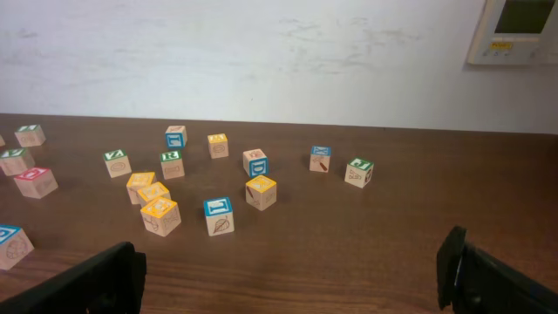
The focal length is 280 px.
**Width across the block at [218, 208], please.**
about 3.0 centimetres

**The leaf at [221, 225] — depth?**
about 33.1 centimetres

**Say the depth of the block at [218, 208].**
about 32.9 centimetres

